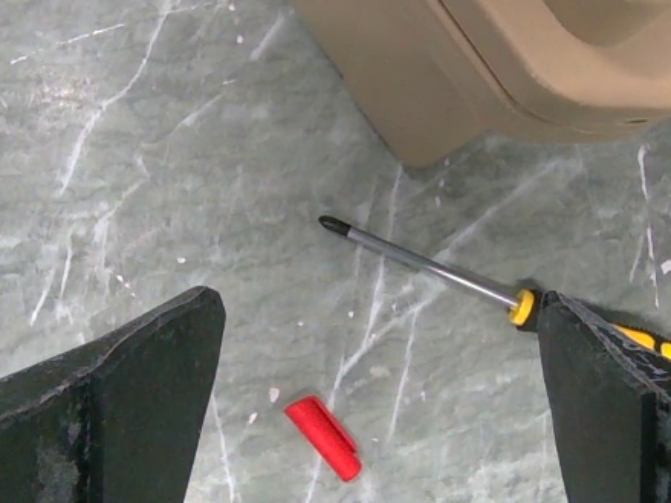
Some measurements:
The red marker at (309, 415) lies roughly 6.1 inches from the fingertips.
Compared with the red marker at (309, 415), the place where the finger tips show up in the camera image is higher.
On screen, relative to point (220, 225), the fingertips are lower.
